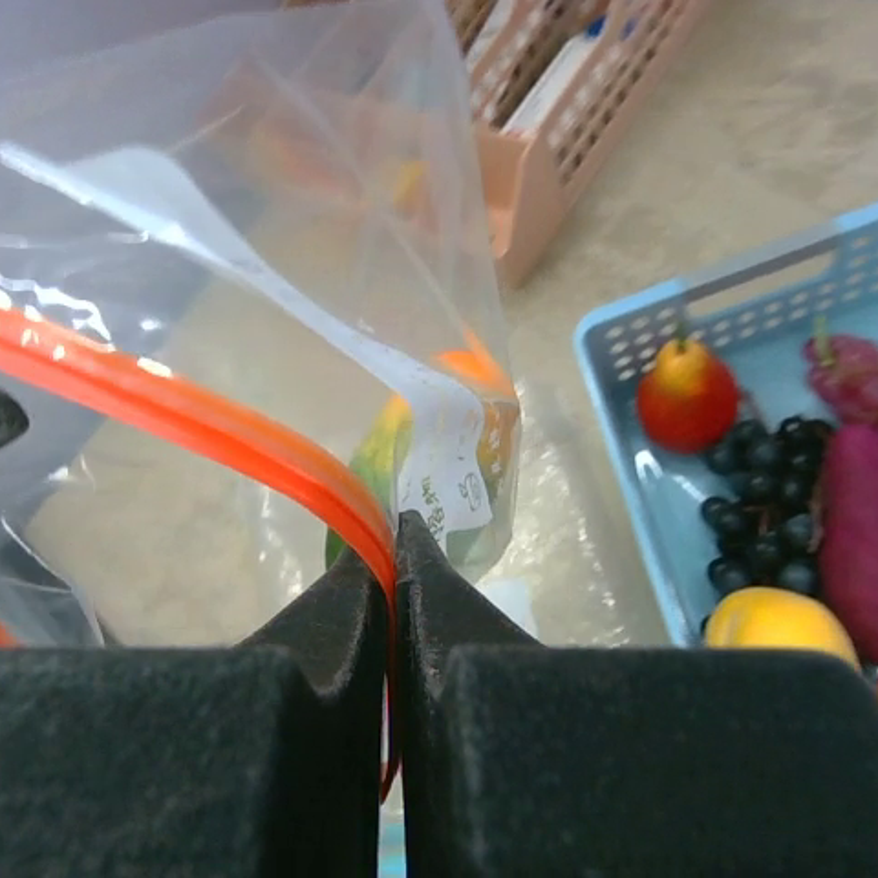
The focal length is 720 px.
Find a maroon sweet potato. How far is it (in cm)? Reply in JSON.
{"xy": [875, 549], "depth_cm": 33.2}
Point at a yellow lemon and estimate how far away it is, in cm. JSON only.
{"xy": [758, 617], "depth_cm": 32.3}
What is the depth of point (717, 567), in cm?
37.9
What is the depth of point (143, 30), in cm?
58.1
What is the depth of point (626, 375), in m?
0.447
